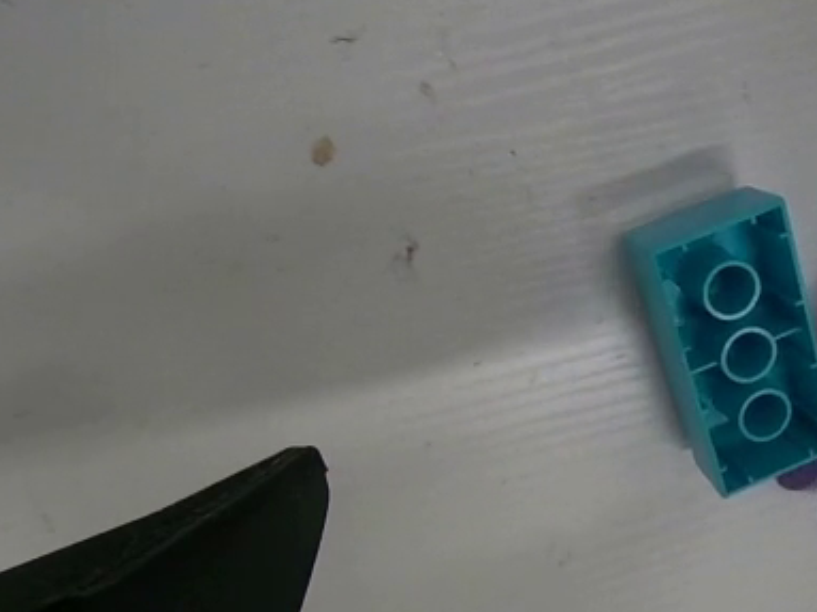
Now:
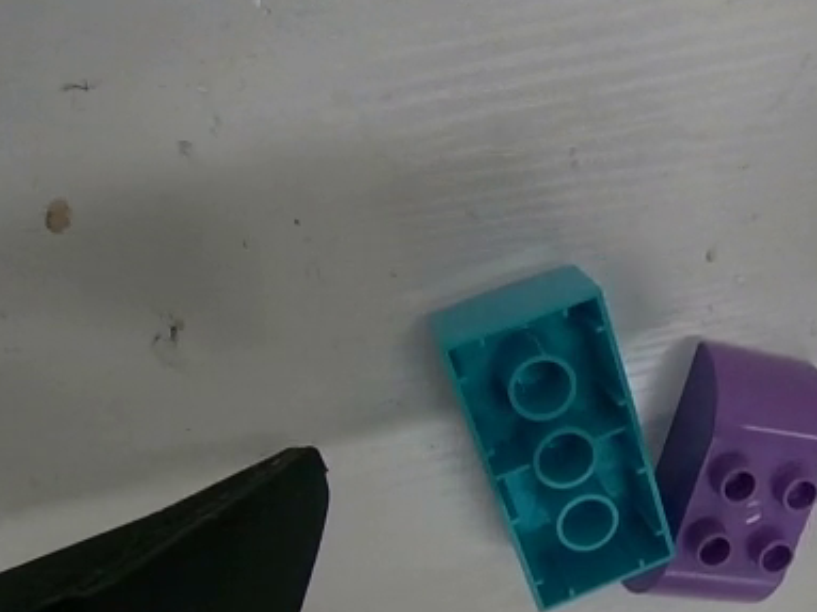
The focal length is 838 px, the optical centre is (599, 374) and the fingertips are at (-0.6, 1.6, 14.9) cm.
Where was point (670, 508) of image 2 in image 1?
out of view
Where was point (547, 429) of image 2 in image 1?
[733, 328]
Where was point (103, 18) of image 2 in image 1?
out of view
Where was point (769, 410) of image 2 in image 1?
out of view
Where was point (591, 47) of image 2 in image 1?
out of view
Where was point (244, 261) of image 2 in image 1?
[469, 187]
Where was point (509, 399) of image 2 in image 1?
[702, 300]
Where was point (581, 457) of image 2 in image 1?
[761, 355]
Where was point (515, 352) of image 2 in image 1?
[709, 258]
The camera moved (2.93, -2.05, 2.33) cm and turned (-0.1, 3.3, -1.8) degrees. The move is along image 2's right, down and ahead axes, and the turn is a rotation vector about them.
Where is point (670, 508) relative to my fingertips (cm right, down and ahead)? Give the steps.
Match in image 1: out of view, so can't triangulate
Estimated depth ≈ 18.7 cm
Right of the camera = (x − centre x) × depth / focal length = (670 − 599) × 18.7 / 838 = 1.6 cm
Down from the camera = (y − centre y) × depth / focal length = (508 − 374) × 18.7 / 838 = 3.0 cm
From the fingertips = (right, down, depth) − fingertips = (1.6, 3.0, 18.7) − (-0.6, 1.6, 14.9) = (2.2, 1.4, 3.8) cm
If I closed now, would that point be between the fingertips? no
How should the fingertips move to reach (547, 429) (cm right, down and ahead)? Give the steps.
Match in image 1: (733, 328)
Lens distortion: small
Corrected for the turn = (733, 328) rotated by (0.1, -3.3, 1.8) degrees = (685, 330)
Disparity in x = 685 − 547 = 138 px
Pixels from centre = 685 − 599 = 86 px
Depth = (focal length × move right − pixels from centre × move ahead) / disparity = (838 × 2.93 − 86 × 2.33) / 138 = (2455.34 − 200.38) / 138 = 2254.96 / 138 = 16.3 cm
Right of the camera = (x − centre x) × depth / focal length = (547 − 599) × 16.3 / 838 = -1.0 cm
Down from the camera = (y − centre y) × depth / focal length = (429 − 374) × 16.3 / 838 = 1.1 cm
From the fingertips = (right, down, depth) − fingertips = (-1.0, 1.1, 16.3) − (-0.6, 1.6, 14.9) = (-0.4, -0.5, 1.4) cm
If I closed now, would that point be between the fingertips? maybe
